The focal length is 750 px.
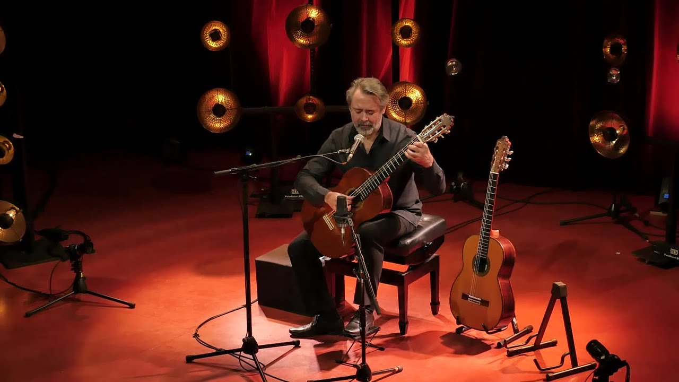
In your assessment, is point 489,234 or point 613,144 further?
point 613,144

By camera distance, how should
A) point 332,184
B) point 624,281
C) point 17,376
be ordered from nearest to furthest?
point 17,376 → point 624,281 → point 332,184

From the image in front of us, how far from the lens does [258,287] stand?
488 centimetres

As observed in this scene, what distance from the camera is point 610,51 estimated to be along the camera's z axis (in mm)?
6098

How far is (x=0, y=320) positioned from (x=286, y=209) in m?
2.87

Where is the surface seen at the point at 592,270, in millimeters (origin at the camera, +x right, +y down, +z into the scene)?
(1808, 566, 5371)

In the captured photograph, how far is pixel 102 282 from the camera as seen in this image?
17.7 ft

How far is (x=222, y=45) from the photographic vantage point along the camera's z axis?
22.8 feet

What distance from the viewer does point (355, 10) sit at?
8070mm

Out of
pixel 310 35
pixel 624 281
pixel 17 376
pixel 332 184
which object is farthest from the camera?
pixel 332 184

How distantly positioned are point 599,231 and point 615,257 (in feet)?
2.17

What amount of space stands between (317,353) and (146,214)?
349 cm

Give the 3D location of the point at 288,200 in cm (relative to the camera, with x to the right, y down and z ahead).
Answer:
(-49, 9, 721)

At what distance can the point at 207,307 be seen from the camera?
4.86 meters

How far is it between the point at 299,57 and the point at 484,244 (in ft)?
15.9

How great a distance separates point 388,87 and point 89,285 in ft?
12.5

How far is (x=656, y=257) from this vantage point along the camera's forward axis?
17.9 ft

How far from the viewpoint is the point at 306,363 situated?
13.4 feet

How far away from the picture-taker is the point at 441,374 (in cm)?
390

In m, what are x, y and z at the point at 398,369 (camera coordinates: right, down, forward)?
(0.31, 0.93, 3.92)

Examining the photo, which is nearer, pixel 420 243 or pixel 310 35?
pixel 420 243

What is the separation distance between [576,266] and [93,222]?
4.22m
